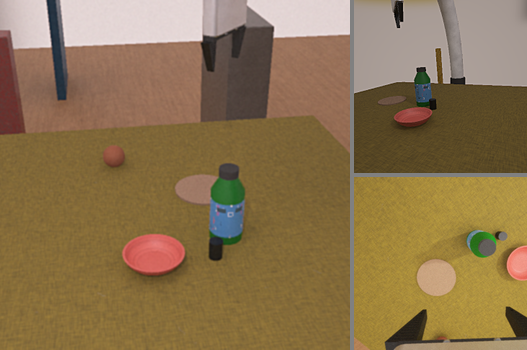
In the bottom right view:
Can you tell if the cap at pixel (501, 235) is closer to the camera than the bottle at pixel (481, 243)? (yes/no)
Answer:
No.
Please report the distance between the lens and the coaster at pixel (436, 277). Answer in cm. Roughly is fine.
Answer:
42 cm.
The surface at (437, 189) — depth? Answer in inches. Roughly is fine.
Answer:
14 in.
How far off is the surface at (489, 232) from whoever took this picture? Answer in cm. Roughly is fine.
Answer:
38 cm.
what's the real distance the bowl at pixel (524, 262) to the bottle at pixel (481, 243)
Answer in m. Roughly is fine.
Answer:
0.19 m.
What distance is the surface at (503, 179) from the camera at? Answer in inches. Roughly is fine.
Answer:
14 in.
